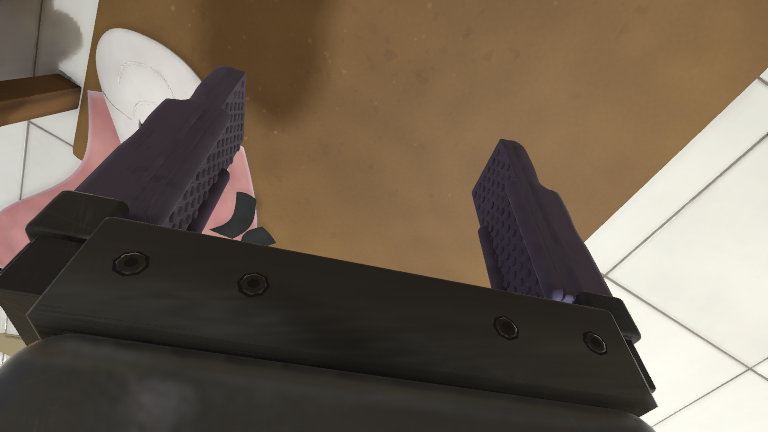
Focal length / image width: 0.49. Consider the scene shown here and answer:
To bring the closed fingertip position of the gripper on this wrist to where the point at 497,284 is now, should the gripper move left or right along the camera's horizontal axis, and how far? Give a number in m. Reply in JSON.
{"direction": "right", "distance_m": 0.041}

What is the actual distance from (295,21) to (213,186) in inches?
18.09

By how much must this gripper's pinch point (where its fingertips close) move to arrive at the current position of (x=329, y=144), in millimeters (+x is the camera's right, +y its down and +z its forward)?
(-75, -75, 422)

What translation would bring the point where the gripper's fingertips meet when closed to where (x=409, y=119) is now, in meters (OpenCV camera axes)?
(0.040, -0.104, 0.388)

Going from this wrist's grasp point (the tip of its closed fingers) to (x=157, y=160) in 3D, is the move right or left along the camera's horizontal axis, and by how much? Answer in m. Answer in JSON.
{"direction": "left", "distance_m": 0.047}

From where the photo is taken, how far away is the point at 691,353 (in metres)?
0.638

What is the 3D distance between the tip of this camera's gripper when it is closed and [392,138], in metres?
0.411

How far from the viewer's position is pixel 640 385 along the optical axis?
0.067 metres

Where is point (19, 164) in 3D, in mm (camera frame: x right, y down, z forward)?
(-637, -90, 679)

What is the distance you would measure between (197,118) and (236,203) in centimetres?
56.6

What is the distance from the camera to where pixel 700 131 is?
19.24 inches

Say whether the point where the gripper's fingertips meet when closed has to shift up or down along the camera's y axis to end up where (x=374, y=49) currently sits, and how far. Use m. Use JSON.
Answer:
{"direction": "up", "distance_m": 0.186}

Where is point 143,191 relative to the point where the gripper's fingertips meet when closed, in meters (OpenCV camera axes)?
(-0.046, 0.025, -0.069)

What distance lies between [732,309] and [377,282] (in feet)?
2.489

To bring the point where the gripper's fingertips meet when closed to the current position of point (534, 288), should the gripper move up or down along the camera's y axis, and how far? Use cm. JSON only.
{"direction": "down", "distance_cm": 5.0}

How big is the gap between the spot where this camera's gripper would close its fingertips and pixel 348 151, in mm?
430

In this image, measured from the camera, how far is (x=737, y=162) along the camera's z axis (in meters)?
0.500

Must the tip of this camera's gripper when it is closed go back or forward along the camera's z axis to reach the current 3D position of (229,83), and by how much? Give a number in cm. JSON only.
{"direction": "back", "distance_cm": 2.6}

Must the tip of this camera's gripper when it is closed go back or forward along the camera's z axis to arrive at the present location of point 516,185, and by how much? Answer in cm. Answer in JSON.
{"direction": "back", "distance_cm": 2.4}

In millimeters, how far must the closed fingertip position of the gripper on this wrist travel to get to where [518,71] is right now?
411
